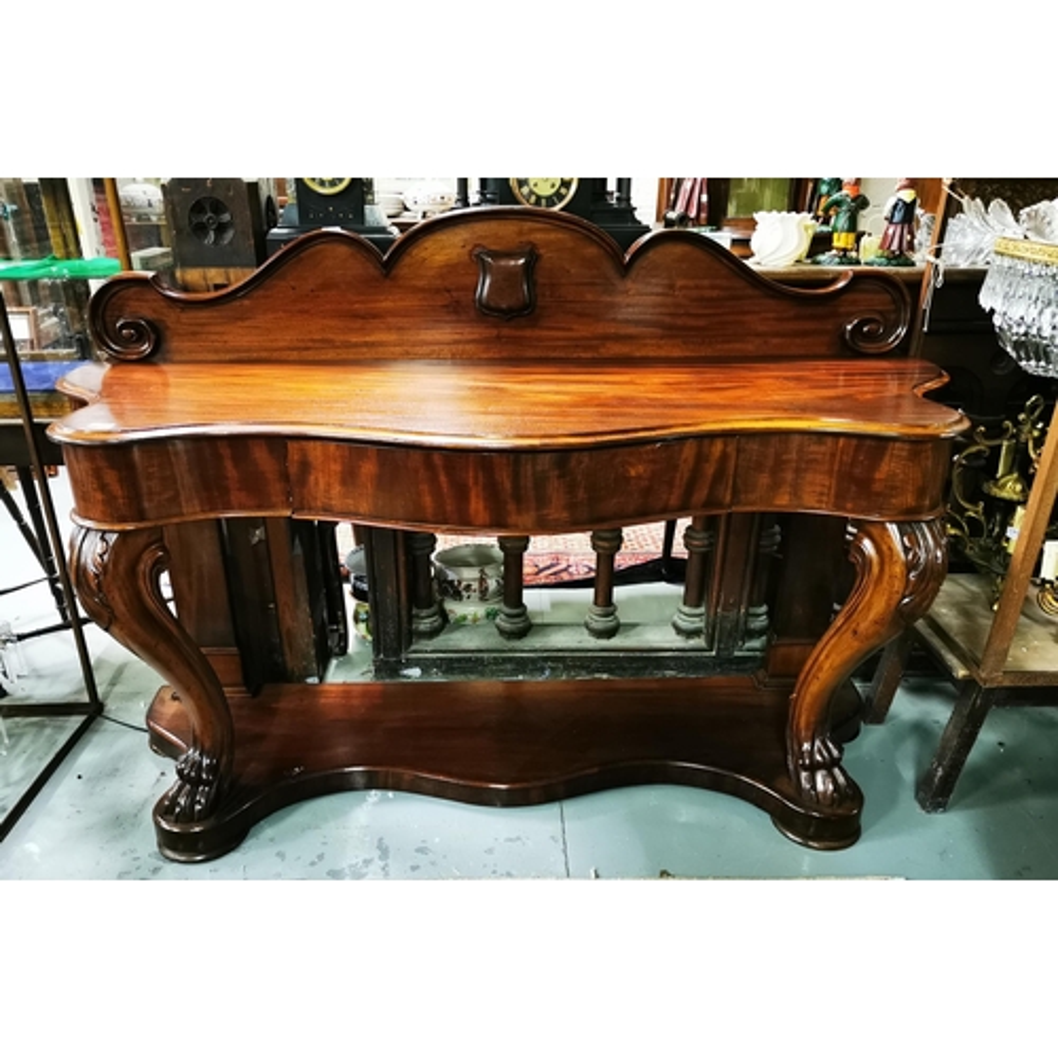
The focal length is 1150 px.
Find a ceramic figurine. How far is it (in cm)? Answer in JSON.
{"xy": [845, 223], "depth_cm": 263.4}
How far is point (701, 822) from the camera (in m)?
2.357
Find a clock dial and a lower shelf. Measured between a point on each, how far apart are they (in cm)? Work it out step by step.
Clock dial: pixel (544, 189), depth ≈ 230.5 cm
Lower shelf: pixel (498, 745), depth ≈ 246.7 cm
Difference in the image plane ≈ 114.8 cm
Depth difference = 246.7 - 230.5 = 16.2 cm
Total distance = √(difference in the image plane² + depth difference²) = √(114.8² + 16.2²) = 115.9 cm
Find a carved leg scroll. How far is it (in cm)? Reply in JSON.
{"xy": [166, 650], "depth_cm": 210.3}
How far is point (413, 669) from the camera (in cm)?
273.3
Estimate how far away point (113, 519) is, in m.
1.899
